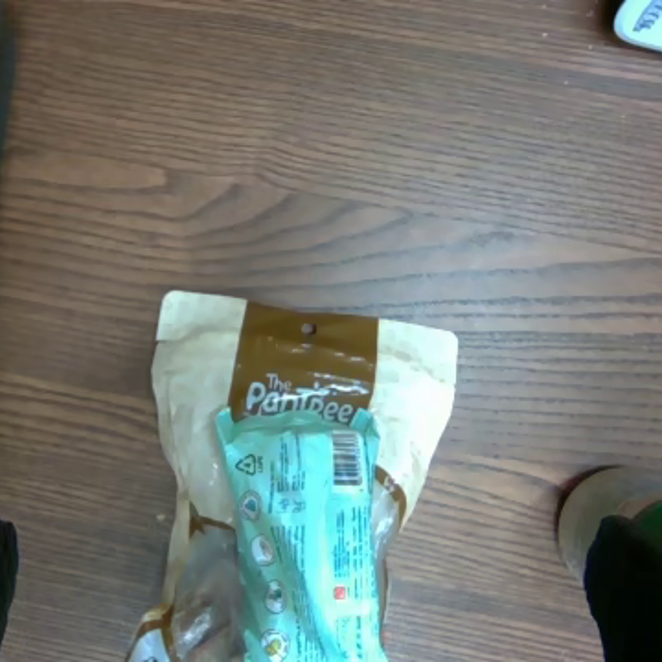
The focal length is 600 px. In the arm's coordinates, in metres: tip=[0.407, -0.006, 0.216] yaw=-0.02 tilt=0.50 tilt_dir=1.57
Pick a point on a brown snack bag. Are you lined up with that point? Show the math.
Brown snack bag: at (258, 359)
Spot straight below the gripper: (294, 421)
Offset right in the picture ~ -0.019 m
Offset up in the picture ~ 0.029 m
Picture right, in the arm's axes = (cos(yaw), sin(yaw)) = (cos(-0.02), sin(-0.02)) = (1.000, -0.020)
Picture up, in the arm's axes = (-sin(yaw), cos(yaw)) = (0.020, 1.000)
Move = offset right * picture right + offset up * picture up = -0.019 * (1.000, -0.020) + 0.029 * (0.020, 1.000) = (-0.018, 0.029) m
New position = tip + move = (0.407, -0.006) + (-0.018, 0.029) = (0.389, 0.023) m
Length of the move = sqrt((-0.018)**2 + 0.029**2) = 0.034 m
Lined up (within 0.02 m)? 0.034 >= 0.02, so no
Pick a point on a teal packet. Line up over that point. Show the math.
Teal packet: at (298, 456)
Spot straight below the gripper: (294, 421)
Offset right in the picture ~ 0.002 m
Offset up in the picture ~ -0.014 m
Picture right, in the arm's axes = (cos(yaw), sin(yaw)) = (cos(-0.02), sin(-0.02)) = (1.000, -0.020)
Picture up, in the arm's axes = (-sin(yaw), cos(yaw)) = (0.020, 1.000)
Move = offset right * picture right + offset up * picture up = 0.002 * (1.000, -0.020) + (-0.014) * (0.020, 1.000) = (0.002, -0.014) m
New position = tip + move = (0.407, -0.006) + (0.002, -0.014) = (0.409, -0.020) m
Length of the move = sqrt(0.002**2 + (-0.014)**2) = 0.014 m
Already lined up (within 0.02 m)? 0.014 < 0.02, so yes
